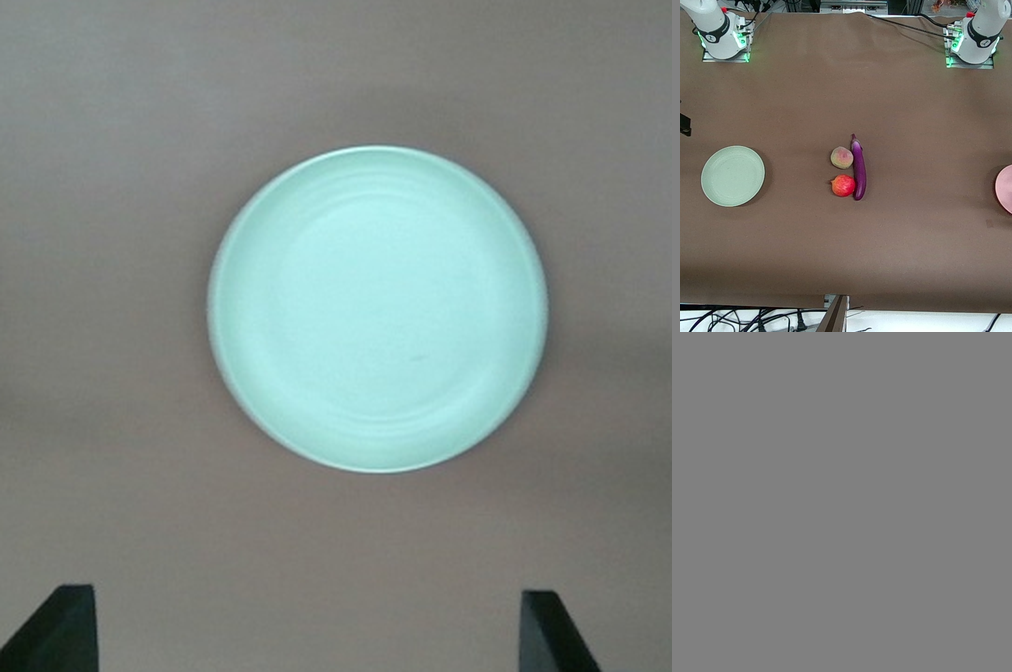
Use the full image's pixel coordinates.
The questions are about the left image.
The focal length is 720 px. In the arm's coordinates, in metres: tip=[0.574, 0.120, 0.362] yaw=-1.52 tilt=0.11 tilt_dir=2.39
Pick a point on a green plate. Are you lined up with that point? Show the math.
Green plate: at (377, 308)
Where the gripper would land: (381, 331)
Error right in the image ~ -0.003 m
Error up in the image ~ 0.016 m
Image right, in the arm's axes = (cos(yaw), sin(yaw)) = (cos(-1.52), sin(-1.52)) = (0.051, -0.999)
Image up, in the arm's axes = (-sin(yaw), cos(yaw)) = (0.999, 0.051)
Move = error right * image right + error up * image up = -0.003 * (0.051, -0.999) + 0.016 * (0.999, 0.051) = (0.016, 0.004) m
New position = tip + move = (0.574, 0.120) + (0.016, 0.004) = (0.590, 0.124) m
Distance to move = sqrt(0.016**2 + 0.004**2) = 0.016 m
Lined up (within 0.02 m)? 0.016 < 0.02, so yes
